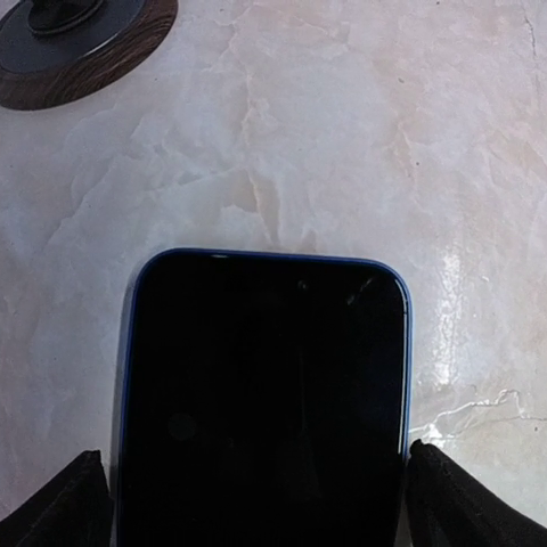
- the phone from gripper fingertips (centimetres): 1.9
